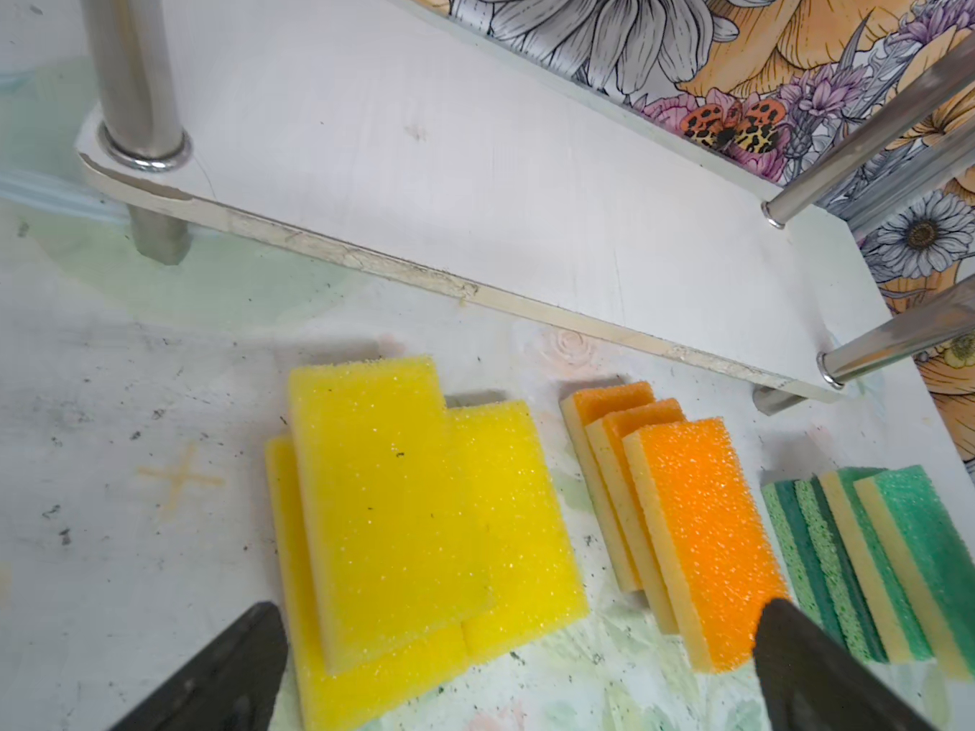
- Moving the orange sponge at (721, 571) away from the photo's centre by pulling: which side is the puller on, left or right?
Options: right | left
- right
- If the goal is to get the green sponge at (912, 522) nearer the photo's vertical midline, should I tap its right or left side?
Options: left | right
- right
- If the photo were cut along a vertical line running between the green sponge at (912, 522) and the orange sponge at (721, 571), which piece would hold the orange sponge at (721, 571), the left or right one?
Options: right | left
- left
